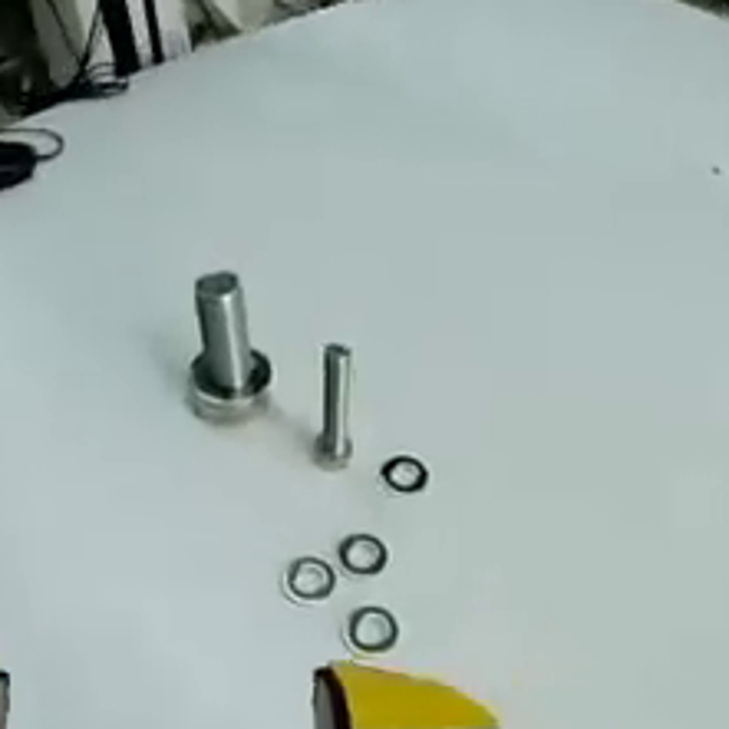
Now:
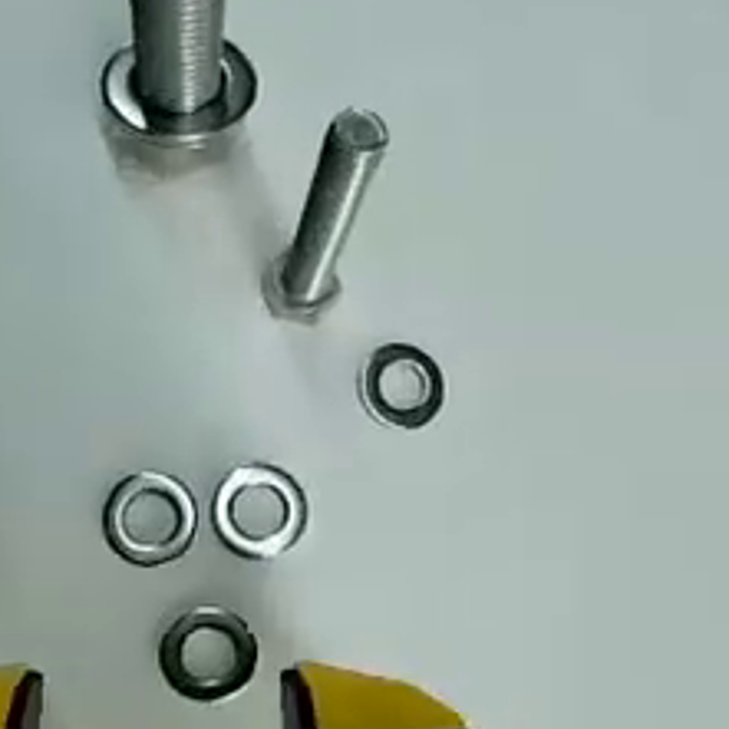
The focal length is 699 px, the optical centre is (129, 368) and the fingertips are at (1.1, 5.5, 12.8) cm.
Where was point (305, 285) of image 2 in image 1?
[335, 447]
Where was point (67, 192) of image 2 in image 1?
[186, 448]
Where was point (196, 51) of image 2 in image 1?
[239, 355]
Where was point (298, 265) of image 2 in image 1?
[330, 438]
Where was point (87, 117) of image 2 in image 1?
[176, 404]
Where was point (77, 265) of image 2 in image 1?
[209, 481]
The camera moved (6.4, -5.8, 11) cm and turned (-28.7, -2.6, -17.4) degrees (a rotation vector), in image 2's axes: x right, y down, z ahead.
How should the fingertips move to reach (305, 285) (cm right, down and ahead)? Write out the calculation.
In image 1: (335, 447)
Lens distortion: too large to triangulate
Depth by eye ≈ 14.5 cm
Right of the camera = (x − centre x) × depth / focal length = (305 − 129) × 14.5 / 699 = 3.7 cm
Down from the camera = (y − centre y) × depth / focal length = (285 − 368) × 14.5 / 699 = -1.7 cm
From the fingertips = (right, down, depth) − fingertips = (3.7, -1.7, 14.5) − (1.1, 5.5, 12.8) = (2.6, -7.2, 1.7) cm
Between the fingers? no
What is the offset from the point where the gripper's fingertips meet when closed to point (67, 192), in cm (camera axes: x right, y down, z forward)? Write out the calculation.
In image 1: (186, 448)
Lens distortion: small
Without the rotation = (186, 448) rotated by (28.7, 2.6, 17.4) degrees = (251, 109)
Shift in x = 251 − 67 = 184 px
Pixels from centre = 251 − 129 = 122 px
Depth = (focal length × move right − pixels from centre × move ahead) / shift = (699 × 6.4 − 122 × 11) / 184 = (4473.6 − 1342) / 184 = 3131.6 / 184 = 17.0 cm
Right of the camera = (x − centre x) × depth / focal length = (67 − 129) × 17.0 / 699 = -1.5 cm
Down from the camera = (y − centre y) × depth / focal length = (192 − 368) × 17.0 / 699 = -4.3 cm
From the fingertips = (right, down, depth) − fingertips = (-1.5, -4.3, 17.0) − (1.1, 5.5, 12.8) = (-2.6, -9.8, 4.2) cm
Between the fingers? no
